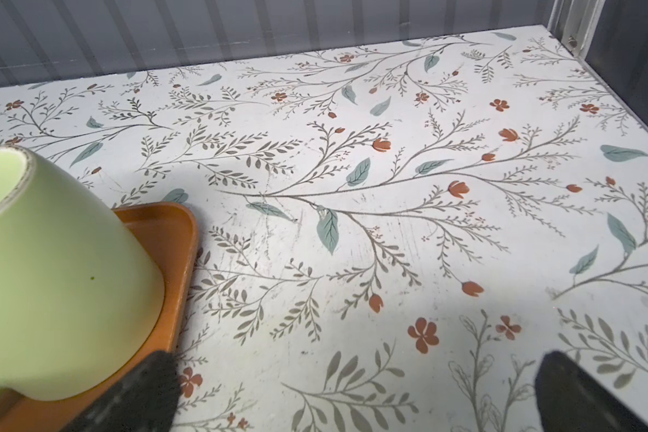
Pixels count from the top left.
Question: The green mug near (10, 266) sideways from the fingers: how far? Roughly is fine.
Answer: left: 14 centimetres

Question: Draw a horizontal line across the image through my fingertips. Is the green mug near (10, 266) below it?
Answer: no

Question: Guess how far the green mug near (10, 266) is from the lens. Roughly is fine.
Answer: approx. 14 centimetres

